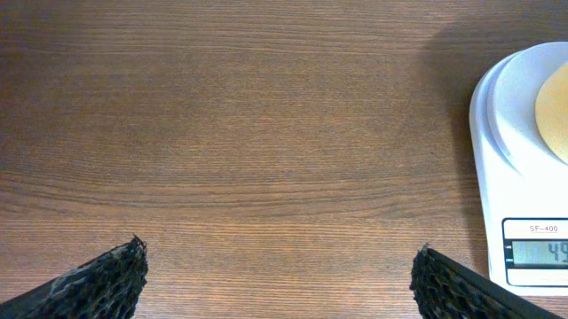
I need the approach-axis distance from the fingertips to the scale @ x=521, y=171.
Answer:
14.2 cm.
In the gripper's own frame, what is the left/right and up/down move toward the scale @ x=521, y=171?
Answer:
Right 20.1 cm, down 4.3 cm.
